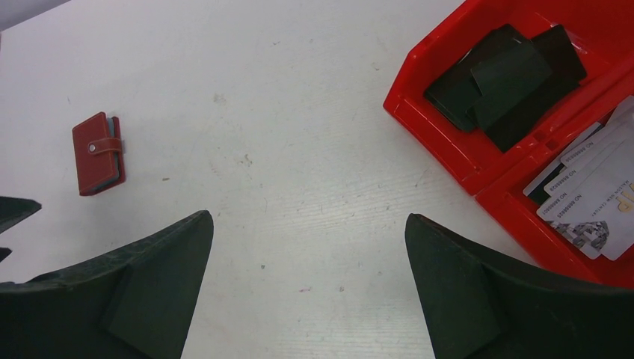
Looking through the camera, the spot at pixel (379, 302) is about 12.7 inches away.
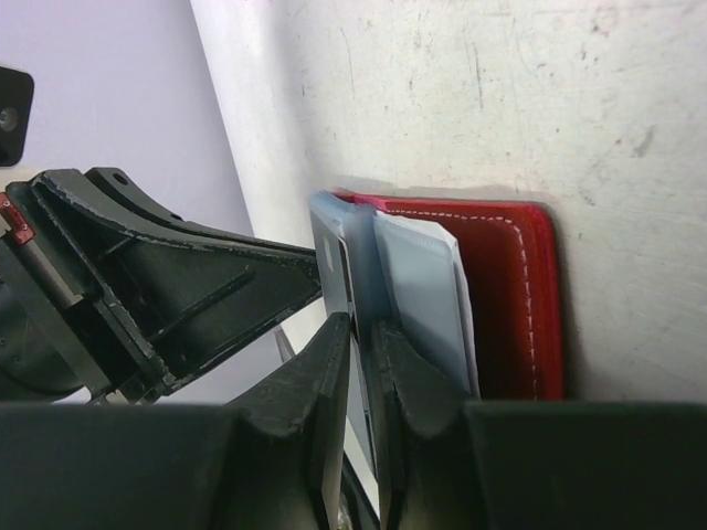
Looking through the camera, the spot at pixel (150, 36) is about 25.2 inches away.
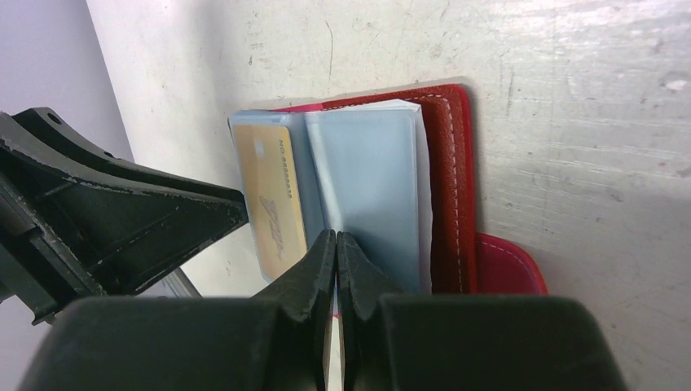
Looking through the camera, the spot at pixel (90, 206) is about 6.7 inches away.
